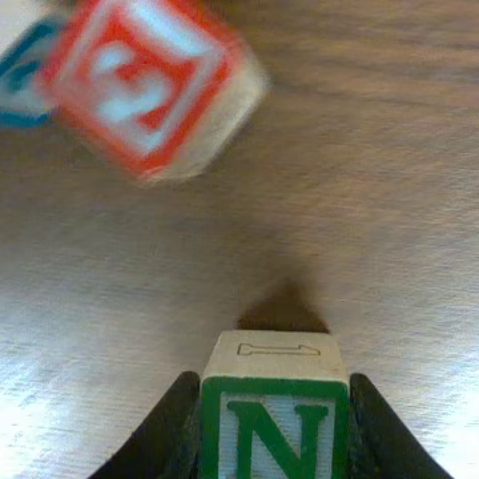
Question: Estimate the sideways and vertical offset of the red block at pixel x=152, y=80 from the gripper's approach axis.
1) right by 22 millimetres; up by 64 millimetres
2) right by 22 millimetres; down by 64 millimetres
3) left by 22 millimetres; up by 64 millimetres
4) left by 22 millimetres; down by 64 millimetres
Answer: 3

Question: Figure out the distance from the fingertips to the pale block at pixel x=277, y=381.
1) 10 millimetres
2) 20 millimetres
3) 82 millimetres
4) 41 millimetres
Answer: 2

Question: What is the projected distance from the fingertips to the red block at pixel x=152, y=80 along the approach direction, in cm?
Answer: 1.3 centimetres.

